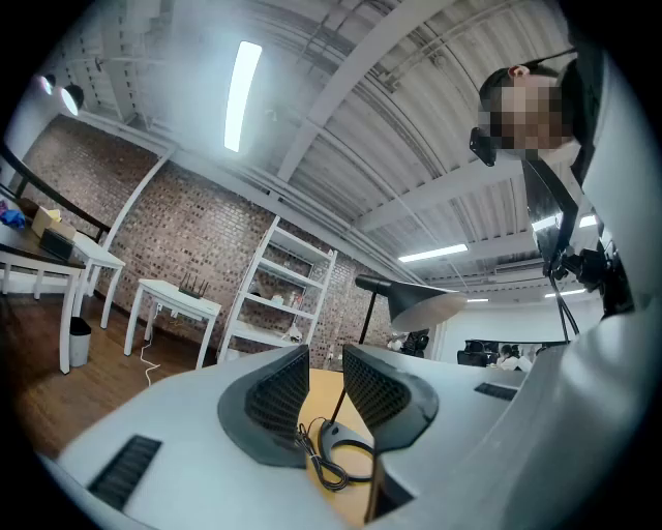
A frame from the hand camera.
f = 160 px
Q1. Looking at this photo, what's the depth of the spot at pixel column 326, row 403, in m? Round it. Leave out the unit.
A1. 0.5

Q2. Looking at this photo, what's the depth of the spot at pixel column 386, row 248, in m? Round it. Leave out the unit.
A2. 3.6

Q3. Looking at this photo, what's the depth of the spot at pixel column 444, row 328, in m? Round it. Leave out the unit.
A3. 4.3

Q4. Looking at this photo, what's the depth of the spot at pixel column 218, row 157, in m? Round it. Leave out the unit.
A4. 1.8

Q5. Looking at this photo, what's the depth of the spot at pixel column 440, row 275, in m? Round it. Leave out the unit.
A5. 3.8

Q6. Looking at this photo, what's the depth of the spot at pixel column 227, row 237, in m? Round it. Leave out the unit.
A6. 2.0

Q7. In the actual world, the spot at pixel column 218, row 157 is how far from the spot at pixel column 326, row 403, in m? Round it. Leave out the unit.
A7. 2.9

